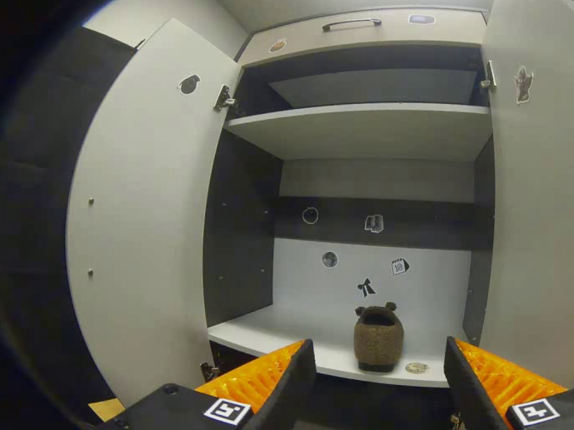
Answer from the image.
Operator: Depth of the surface at x=459, y=205 from the viewer, in centimeters?
Robot: around 49.8 centimetres
Operator: Distance of the surface at x=467, y=145 from the lens, in centimeters?
Robot: around 40.7 centimetres
Operator: Looking at this photo, what's the depth of the surface at x=338, y=154, in centimeters?
Robot: around 60.9 centimetres
